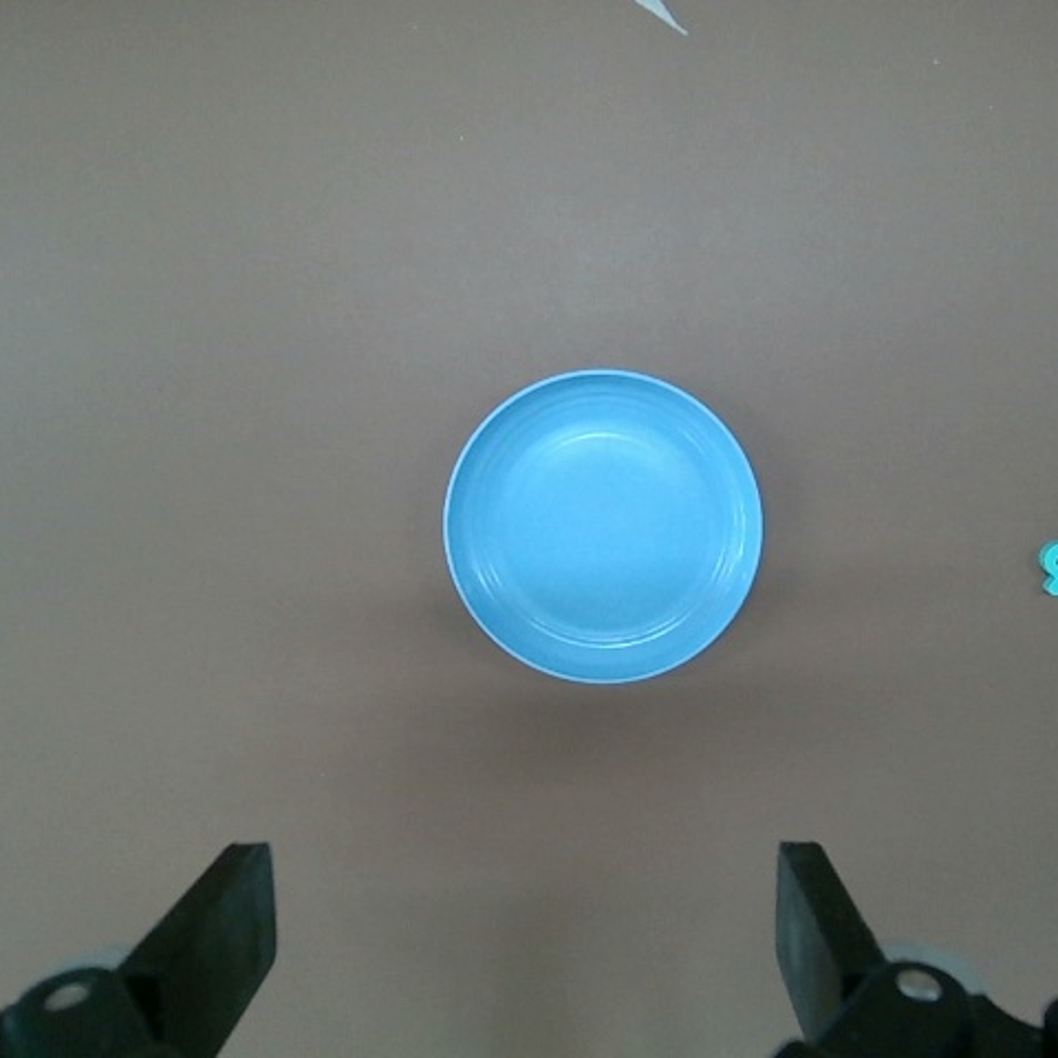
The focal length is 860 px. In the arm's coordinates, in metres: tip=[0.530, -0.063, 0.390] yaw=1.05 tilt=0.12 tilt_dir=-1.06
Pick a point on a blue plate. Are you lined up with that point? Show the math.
Blue plate: pixel (602, 516)
Where the gripper would land: (602, 519)
Error right in the image ~ 0.000 m
Error up in the image ~ 0.001 m
Image right, in the arm's axes = (cos(yaw), sin(yaw)) = (cos(1.05), sin(1.05)) = (0.498, 0.867)
Image up, in the arm's axes = (-sin(yaw), cos(yaw)) = (-0.867, 0.498)
Move = error right * image right + error up * image up = 0.000 * (0.498, 0.867) + 0.001 * (-0.867, 0.498) = (-0.001, 0.000) m
Goal = tip + move = (0.530, -0.063) + (-0.001, 0.000) = (0.529, -0.063) m
Length of the move = sqrt((-0.001)**2 + 0.000**2) = 0.001 m
Lined up (within 0.02 m)? 0.001 < 0.02, so yes
